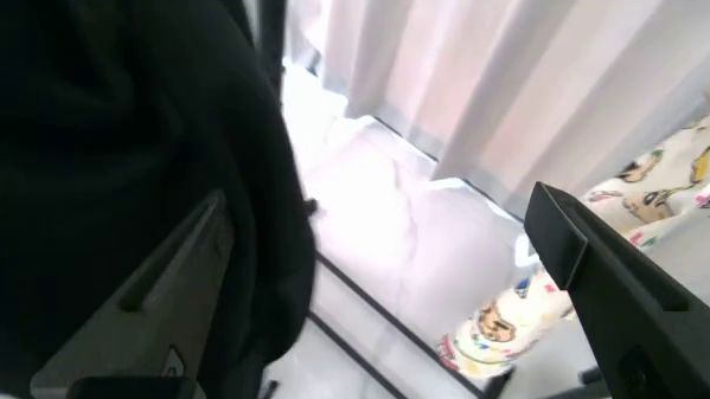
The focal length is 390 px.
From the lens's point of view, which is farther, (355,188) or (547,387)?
(355,188)

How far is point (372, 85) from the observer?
1.387 meters

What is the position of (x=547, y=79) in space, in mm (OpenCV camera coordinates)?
(511, -318, 1016)

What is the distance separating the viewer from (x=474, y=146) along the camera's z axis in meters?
1.278

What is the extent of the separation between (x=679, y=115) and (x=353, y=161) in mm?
909

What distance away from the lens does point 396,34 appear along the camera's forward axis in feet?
4.081

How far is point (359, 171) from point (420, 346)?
2.031ft

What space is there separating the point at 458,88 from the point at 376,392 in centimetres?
91.6

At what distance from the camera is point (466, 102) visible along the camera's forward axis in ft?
3.828

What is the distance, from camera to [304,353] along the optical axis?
97.6 cm

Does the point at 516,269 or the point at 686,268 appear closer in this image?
the point at 686,268

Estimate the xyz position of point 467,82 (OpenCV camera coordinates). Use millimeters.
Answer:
(343, -358, 1172)

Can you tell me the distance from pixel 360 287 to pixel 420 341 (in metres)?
0.222

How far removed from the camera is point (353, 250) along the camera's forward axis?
117.6 cm

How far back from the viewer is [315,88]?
155.7cm

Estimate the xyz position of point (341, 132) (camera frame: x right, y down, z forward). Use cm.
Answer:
(-4.9, -25.4, 145.2)

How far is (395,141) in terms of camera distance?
1.468 m

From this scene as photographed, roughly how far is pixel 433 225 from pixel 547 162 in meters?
0.397

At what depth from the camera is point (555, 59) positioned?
0.974 meters

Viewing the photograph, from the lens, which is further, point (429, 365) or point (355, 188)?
point (355, 188)

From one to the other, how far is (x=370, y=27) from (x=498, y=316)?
3.570ft
